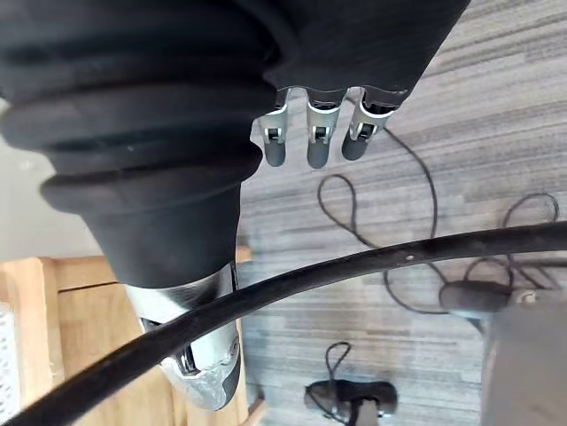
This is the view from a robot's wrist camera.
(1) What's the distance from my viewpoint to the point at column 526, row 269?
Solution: Roughly 49.4 cm
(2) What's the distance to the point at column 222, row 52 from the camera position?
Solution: Roughly 4.5 cm
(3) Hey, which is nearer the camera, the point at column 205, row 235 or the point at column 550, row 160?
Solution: The point at column 205, row 235
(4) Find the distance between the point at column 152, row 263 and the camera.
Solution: Roughly 6.3 cm
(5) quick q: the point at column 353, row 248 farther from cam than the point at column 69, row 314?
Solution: Yes
